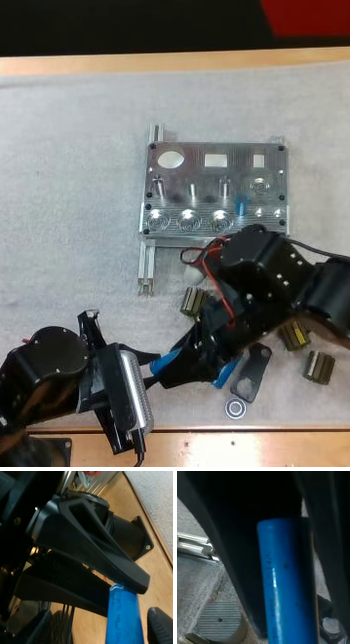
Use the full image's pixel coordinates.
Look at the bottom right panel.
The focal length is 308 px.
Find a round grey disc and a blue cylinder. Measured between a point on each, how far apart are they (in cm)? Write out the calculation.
Round grey disc: pixel (219, 623), depth ≈ 33.2 cm
Blue cylinder: pixel (290, 618), depth ≈ 7.7 cm
Gap across the image ≈ 7.4 cm
Depth gap = 33.2 − 7.7 = 25.5 cm
Total distance = √(gap across the image² + depth gap²) = √(7.4² + 25.5²) = 26.6 cm
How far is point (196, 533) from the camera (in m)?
0.434
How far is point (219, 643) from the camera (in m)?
0.327
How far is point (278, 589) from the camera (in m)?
0.077
